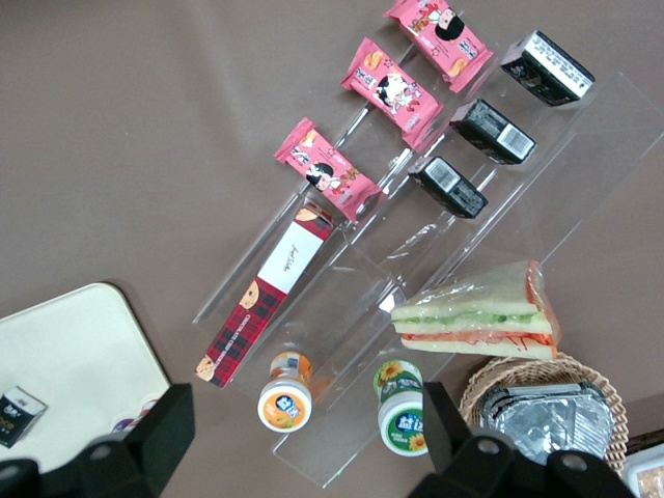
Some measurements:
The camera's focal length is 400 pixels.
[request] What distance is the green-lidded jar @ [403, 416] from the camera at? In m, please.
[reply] 0.343 m
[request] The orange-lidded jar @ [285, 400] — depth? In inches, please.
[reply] 16.1 in
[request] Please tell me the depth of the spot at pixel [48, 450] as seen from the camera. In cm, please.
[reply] 61.7 cm
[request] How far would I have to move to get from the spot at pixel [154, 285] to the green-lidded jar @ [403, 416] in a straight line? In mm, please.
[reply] 394 mm
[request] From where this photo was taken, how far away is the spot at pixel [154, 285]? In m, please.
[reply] 0.562 m
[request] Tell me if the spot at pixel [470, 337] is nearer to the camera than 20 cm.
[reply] No
